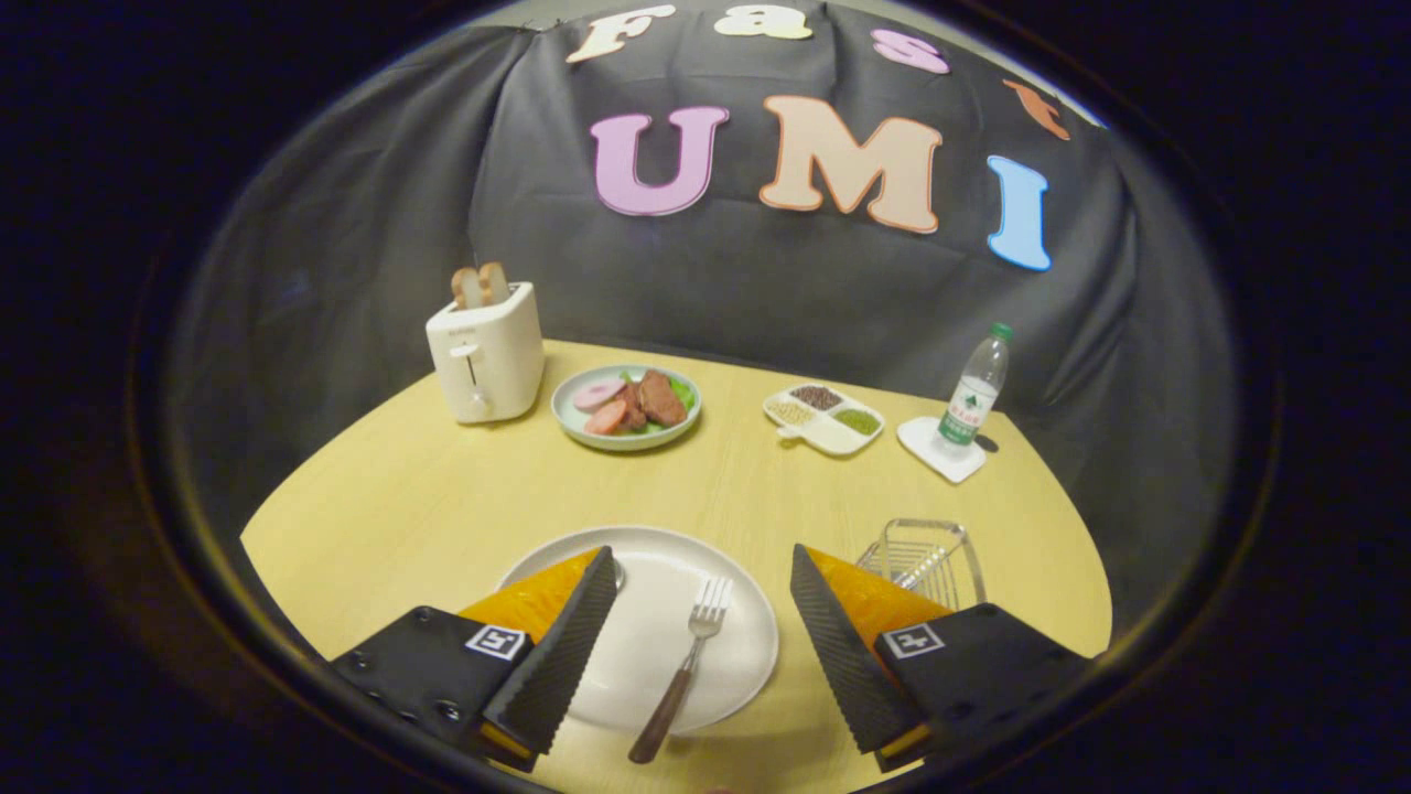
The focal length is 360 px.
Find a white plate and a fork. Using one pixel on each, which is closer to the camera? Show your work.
White plate: pixel (629, 442), depth: about 42.4 cm
Fork: pixel (712, 602), depth: about 25.7 cm
Comparison: 25.7 < 42.4
Closer: fork
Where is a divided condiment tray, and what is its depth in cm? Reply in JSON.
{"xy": [810, 422], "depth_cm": 52.3}
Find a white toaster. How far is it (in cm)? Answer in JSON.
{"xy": [487, 340], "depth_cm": 38.6}
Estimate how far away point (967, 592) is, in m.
0.257
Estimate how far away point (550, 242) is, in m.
0.709
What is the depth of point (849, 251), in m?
0.607
